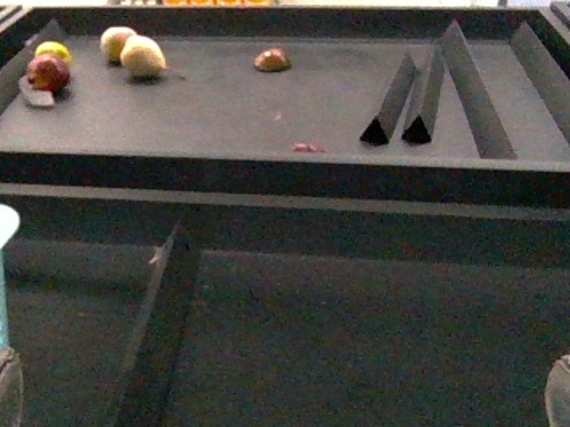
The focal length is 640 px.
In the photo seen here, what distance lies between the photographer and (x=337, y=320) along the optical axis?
0.715 meters

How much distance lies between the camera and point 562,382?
100mm

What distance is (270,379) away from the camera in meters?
0.637

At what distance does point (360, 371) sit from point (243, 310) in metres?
0.151

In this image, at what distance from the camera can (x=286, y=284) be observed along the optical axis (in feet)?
2.510

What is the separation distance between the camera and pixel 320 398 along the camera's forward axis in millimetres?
619

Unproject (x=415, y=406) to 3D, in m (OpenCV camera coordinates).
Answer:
(0.123, 0.184, 0.612)

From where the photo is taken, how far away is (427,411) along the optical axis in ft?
1.991

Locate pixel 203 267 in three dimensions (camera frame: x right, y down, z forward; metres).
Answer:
(-0.102, 0.067, 0.789)

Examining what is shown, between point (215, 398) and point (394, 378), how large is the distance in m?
0.179

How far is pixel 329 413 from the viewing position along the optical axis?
60.4 centimetres

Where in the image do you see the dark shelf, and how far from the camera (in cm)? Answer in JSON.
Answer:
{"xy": [390, 352], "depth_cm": 67.6}

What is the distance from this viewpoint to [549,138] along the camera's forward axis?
3.614 feet
